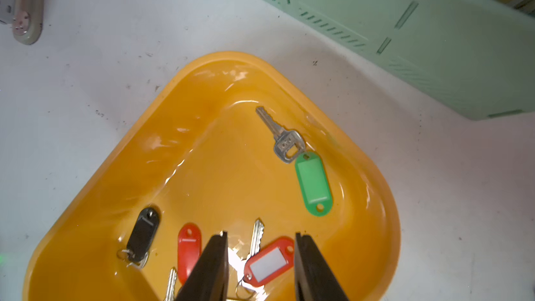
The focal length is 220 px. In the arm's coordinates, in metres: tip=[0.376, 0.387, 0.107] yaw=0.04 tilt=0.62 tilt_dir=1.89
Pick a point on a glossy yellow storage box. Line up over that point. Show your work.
Glossy yellow storage box: at (200, 166)
Where the gripper would land: (287, 204)
Gap right in the image ≈ -0.082 m
Gap up in the image ≈ 0.028 m
Image right, in the arm's axes = (cos(yaw), sin(yaw)) = (cos(0.04), sin(0.04)) = (0.999, 0.040)
Image up, in the arm's axes = (-sin(yaw), cos(yaw)) = (-0.040, 0.999)
Move = gap right · image right + gap up · image up = -0.082 · (0.999, 0.040) + 0.028 · (-0.040, 0.999) = (-0.083, 0.025) m
Target = tip + move = (0.376, 0.387) + (-0.083, 0.025) = (0.293, 0.412) m
Distance to move = √((-0.083)² + 0.025²) = 0.087 m
Lined up to begin with (within 0.02 m)? 0.087 ≥ 0.02, so no
